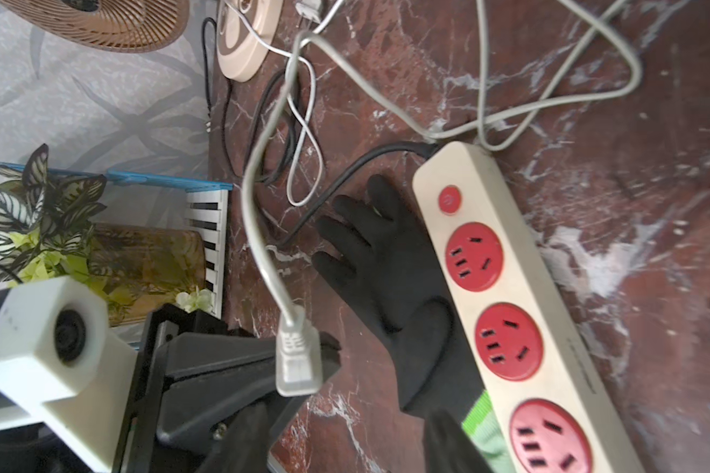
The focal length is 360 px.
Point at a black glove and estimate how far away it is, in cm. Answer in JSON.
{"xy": [384, 276], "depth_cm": 28.3}
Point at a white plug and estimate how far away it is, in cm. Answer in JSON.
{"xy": [298, 348], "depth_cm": 14.3}
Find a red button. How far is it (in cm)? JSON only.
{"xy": [449, 200], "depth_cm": 22.2}
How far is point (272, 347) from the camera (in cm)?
16.9
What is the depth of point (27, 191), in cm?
45.6
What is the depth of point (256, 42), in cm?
49.7
